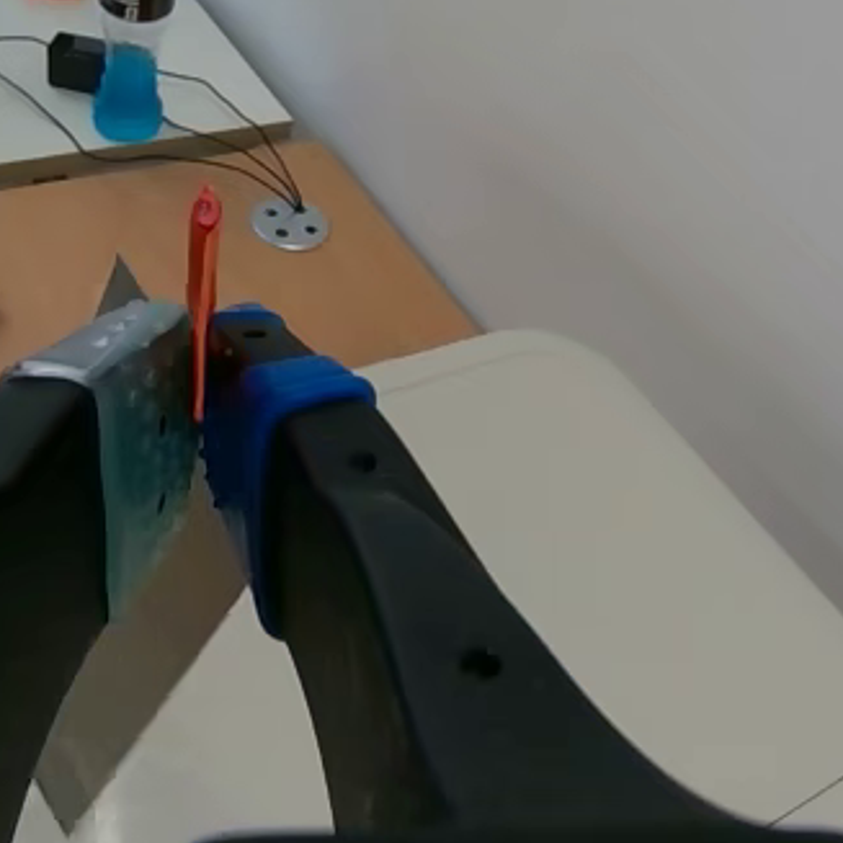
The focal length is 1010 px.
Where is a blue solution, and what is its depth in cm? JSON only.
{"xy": [130, 112], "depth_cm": 99.8}
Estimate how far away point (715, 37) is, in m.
0.62
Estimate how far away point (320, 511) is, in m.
0.09
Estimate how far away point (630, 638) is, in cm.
45.4
